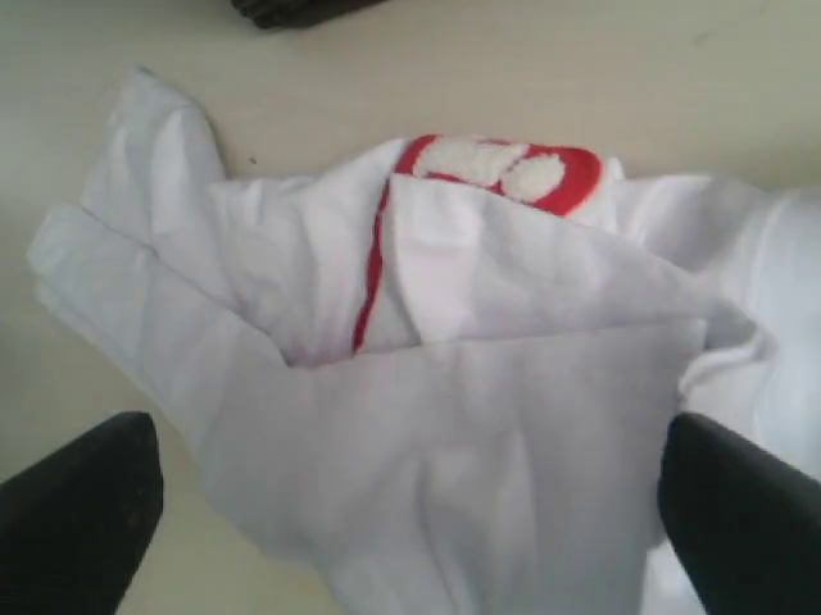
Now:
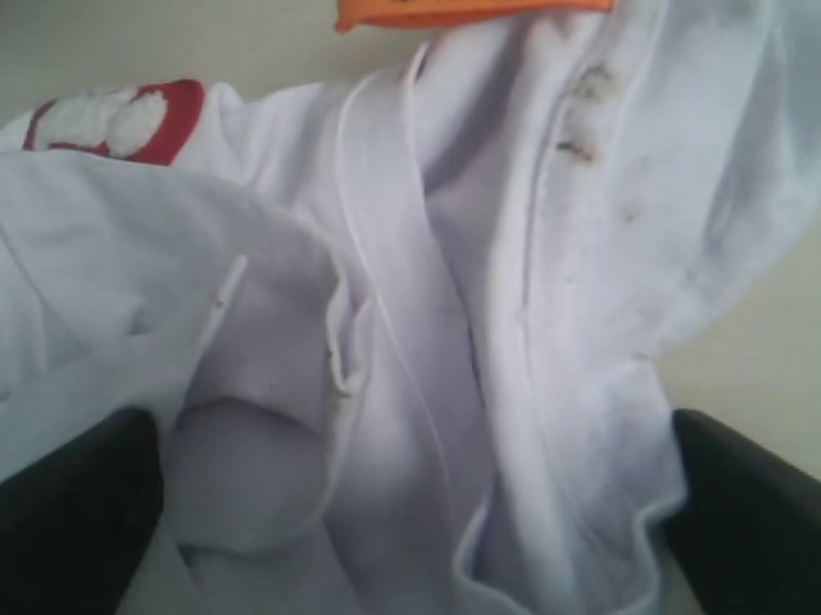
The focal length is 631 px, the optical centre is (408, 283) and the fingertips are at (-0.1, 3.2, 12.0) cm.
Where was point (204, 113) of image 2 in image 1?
[602, 181]
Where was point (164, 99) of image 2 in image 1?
[561, 162]
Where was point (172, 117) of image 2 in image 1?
[570, 178]
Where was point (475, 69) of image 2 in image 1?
out of view
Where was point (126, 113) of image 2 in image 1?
[524, 166]
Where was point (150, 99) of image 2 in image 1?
[548, 159]
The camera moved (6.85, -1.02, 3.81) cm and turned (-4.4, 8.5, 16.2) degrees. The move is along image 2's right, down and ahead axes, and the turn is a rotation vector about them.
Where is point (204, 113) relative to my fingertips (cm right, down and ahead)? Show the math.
Same point in image 1: (602, 181)
Lens distortion: small
Corrected for the turn = (602, 181) rotated by (4.4, -8.5, -16.2) degrees = (465, 98)
Shift in x = 465 - 204 = 261 px
Pixels from centre = 465 - 408 = 57 px
Depth = (focal length × move right - pixels from centre × move ahead) / shift = (631 × 6.85 - 57 × 3.81) / 261 = (4322.35 - 217.17) / 261 = 4105.18 / 261 = 15.7 cm
Right of the camera = (x - centre x) × depth / focal length = (204 - 408) × 15.7 / 631 = -5.1 cm
Down from the camera = (y - centre y) × depth / focal length = (113 - 283) × 15.7 / 631 = -4.2 cm
Offset = (right, down, depth) - fingertips = (-5.1, -4.2, 15.7) - (-0.1, 3.2, 12.0) = (-5.0, -7.4, 3.7) cm
Would the fingertips close on that exact spot? no
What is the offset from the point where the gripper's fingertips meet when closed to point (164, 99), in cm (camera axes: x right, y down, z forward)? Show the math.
Same point in image 1: (561, 162)
Lens distortion: small
Corrected for the turn = (561, 162) rotated by (4.4, -8.5, -16.2) degrees = (422, 89)
Shift in x = 422 - 164 = 258 px
Pixels from centre = 422 - 408 = 14 px
Depth = (focal length × move right - pixels from centre × move ahead) / shift = (631 × 6.85 - 14 × 3.81) / 258 = (4322.35 - 53.34) / 258 = 4269.01 / 258 = 16.5 cm
Right of the camera = (x - centre x) × depth / focal length = (164 - 408) × 16.5 / 631 = -6.4 cm
Down from the camera = (y - centre y) × depth / focal length = (99 - 283) × 16.5 / 631 = -4.8 cm
Offset = (right, down, depth) - fingertips = (-6.4, -4.8, 16.5) - (-0.1, 3.2, 12.0) = (-6.3, -8.0, 4.5) cm
Would the fingertips close on that exact spot? no
